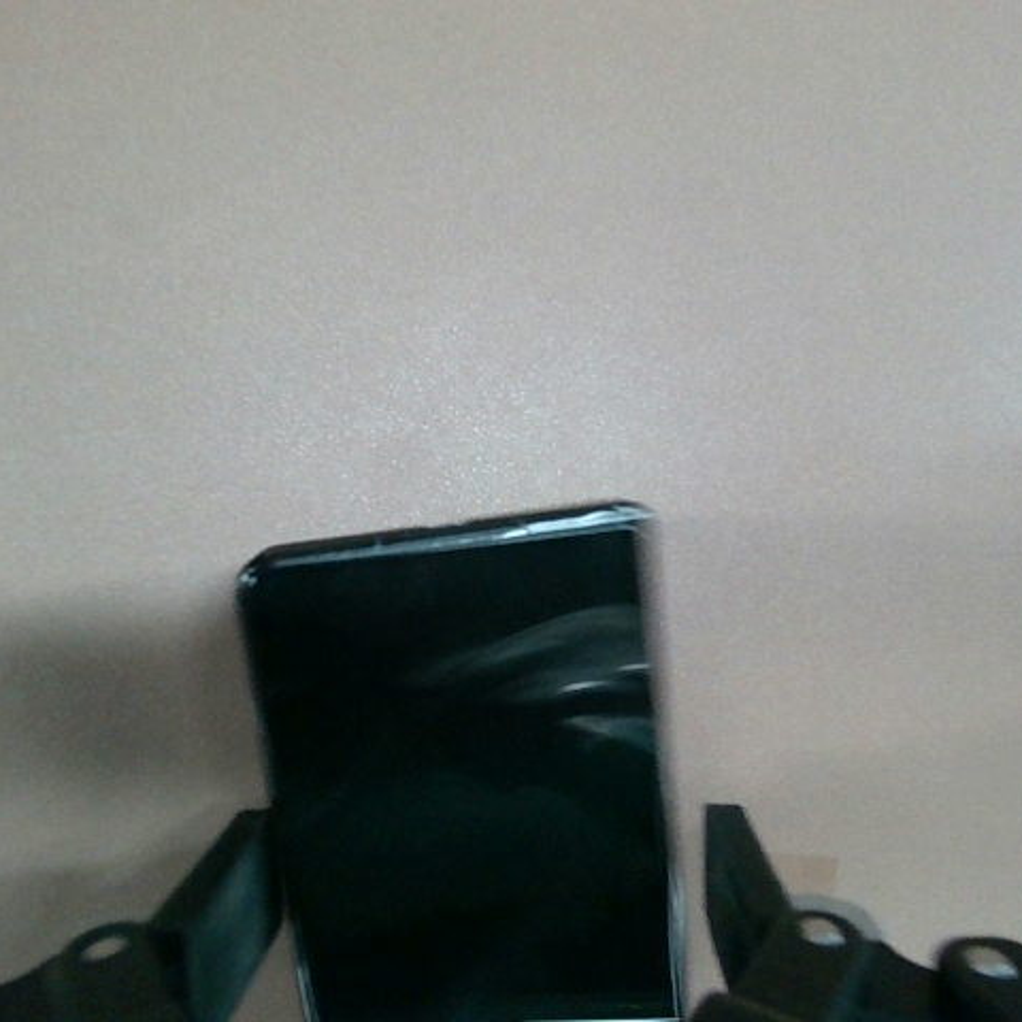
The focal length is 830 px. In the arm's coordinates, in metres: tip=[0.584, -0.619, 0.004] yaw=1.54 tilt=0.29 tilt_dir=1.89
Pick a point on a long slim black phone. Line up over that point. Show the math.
Long slim black phone: at (467, 769)
Spot straight below the gripper: (495, 832)
Error right in the image: about -0.010 m
Error up in the image: about 0.019 m
Image right, in the arm's axes = (cos(yaw), sin(yaw)) = (cos(1.54), sin(1.54)) = (0.031, 1.000)
Image up, in the arm's axes = (-sin(yaw), cos(yaw)) = (-1.000, 0.031)
Move = error right * image right + error up * image up = -0.010 * (0.031, 1.000) + 0.019 * (-1.000, 0.031) = (-0.019, -0.009) m
Goal = tip + move = (0.584, -0.619) + (-0.019, -0.009) = (0.565, -0.628) m
Length of the move = sqrt((-0.019)^2 + (-0.009)^2) = 0.021 m
Lined up before moving (within 0.02 m)? 0.021 >= 0.02, so no
